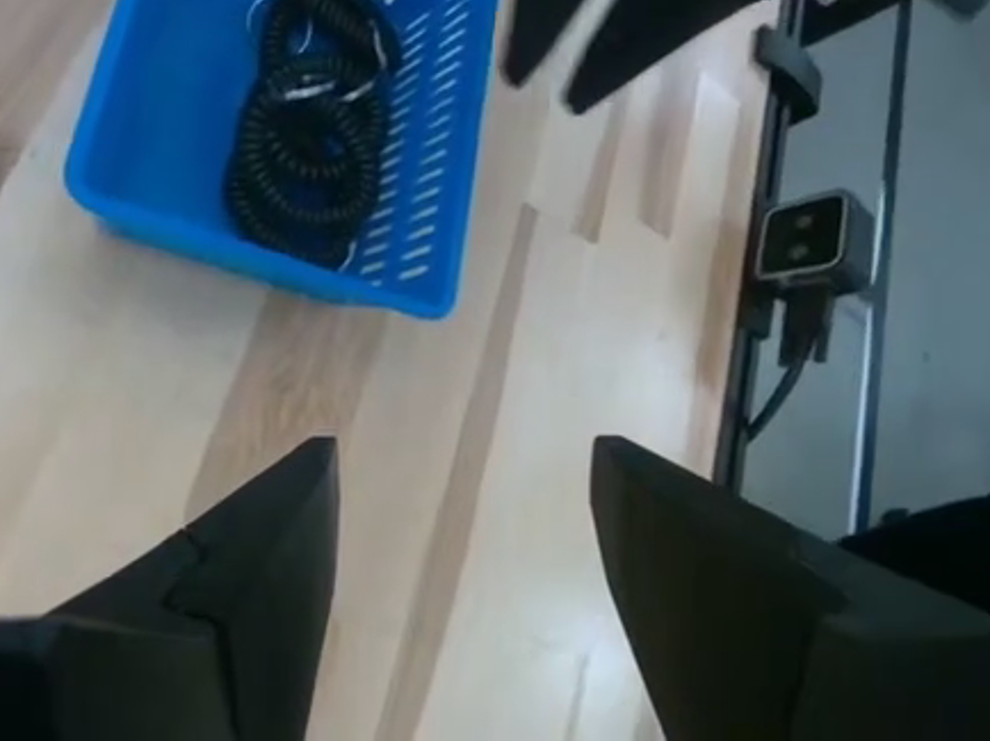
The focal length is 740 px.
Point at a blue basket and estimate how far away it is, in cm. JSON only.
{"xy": [179, 58], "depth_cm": 25.7}
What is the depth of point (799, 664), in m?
0.060
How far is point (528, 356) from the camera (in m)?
0.313
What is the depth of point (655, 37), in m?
0.212
